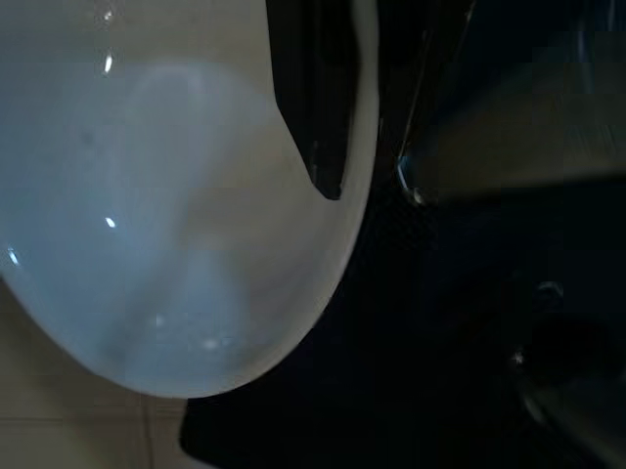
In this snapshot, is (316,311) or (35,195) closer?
(316,311)

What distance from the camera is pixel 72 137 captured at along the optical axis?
0.138 m

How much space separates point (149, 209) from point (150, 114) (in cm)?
3.4

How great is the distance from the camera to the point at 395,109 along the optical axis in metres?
0.066

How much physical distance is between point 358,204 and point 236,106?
0.258 feet

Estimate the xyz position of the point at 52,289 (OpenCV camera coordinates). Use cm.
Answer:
(-8.7, 1.6, 12.8)

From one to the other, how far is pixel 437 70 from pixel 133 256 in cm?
12.1

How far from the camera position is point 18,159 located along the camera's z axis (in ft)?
0.434

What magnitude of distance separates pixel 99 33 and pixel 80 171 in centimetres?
4.7

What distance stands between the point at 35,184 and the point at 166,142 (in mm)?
47

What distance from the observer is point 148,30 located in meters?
0.131

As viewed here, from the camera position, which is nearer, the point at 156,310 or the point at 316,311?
the point at 316,311

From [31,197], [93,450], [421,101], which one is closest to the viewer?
[421,101]

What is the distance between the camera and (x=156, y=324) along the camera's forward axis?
12.8cm

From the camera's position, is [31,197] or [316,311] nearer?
[316,311]

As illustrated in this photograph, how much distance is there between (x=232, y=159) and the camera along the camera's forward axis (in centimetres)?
13.4

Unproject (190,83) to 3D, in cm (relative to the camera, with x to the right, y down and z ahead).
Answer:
(-4.3, -5.4, 13.4)

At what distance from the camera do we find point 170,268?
14.0 cm

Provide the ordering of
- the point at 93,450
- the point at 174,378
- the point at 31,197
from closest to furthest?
the point at 174,378 → the point at 31,197 → the point at 93,450

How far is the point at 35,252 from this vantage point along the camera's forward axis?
0.427ft

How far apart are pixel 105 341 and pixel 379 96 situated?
11.0 cm

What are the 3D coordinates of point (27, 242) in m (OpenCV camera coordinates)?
(-0.097, 0.001, 0.130)

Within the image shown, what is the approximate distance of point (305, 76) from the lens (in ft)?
0.210
